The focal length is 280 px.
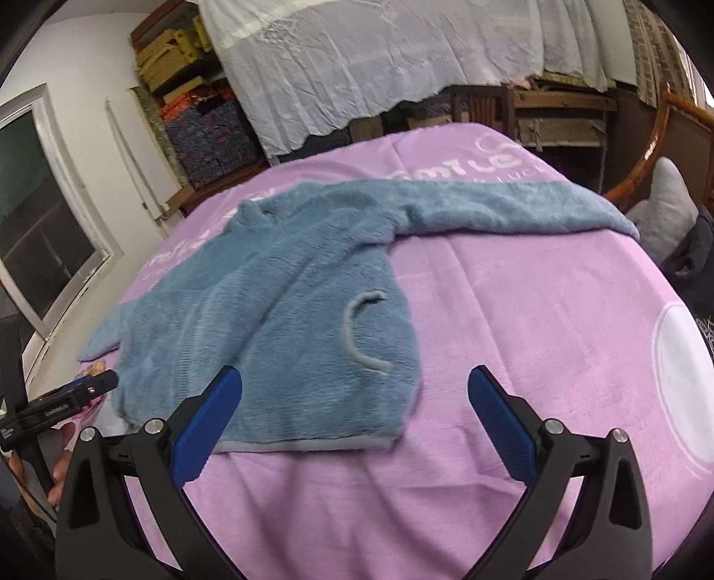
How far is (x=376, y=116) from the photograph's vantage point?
1105 millimetres

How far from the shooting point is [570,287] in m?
0.165

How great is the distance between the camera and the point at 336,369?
5.62 inches

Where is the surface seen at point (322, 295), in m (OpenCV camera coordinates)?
(-0.022, 0.002, 0.197)

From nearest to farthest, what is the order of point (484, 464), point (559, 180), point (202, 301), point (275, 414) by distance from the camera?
point (484, 464) → point (275, 414) → point (202, 301) → point (559, 180)

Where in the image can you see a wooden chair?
(643, 170)

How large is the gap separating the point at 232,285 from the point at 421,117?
1219mm

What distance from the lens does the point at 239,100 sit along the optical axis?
949 millimetres

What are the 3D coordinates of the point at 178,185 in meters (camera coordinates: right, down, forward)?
(-1.070, -0.648, 1.324)

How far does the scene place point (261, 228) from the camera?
0.377 metres

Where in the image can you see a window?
(36,223)

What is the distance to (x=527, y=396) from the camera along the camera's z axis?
12.6cm

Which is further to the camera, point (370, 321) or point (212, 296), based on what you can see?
point (212, 296)

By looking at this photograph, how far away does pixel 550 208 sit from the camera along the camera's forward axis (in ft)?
0.740

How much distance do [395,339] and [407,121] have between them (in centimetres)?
129.5

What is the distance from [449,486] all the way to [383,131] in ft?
4.570

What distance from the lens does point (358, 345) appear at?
0.491 feet

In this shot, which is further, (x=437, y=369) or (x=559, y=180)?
(x=559, y=180)

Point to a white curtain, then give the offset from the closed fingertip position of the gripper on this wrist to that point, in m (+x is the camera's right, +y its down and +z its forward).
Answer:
(384, 63), offset (0.126, -0.993, 0.713)

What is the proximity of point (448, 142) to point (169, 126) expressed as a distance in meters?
1.620
